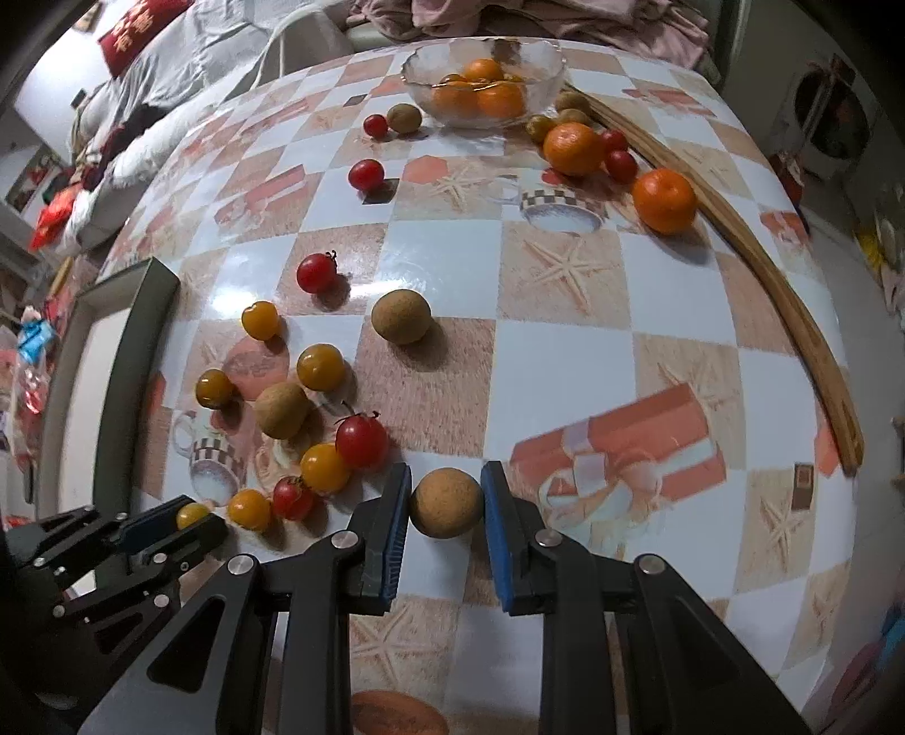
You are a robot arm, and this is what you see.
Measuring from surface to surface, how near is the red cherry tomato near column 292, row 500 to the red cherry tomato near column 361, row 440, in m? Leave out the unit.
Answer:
0.02
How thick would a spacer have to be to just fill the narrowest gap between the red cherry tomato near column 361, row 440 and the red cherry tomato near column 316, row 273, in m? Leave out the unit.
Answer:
0.07
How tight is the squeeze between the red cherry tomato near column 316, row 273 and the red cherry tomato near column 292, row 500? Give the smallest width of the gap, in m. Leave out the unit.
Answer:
0.09
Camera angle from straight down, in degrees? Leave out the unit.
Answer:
21
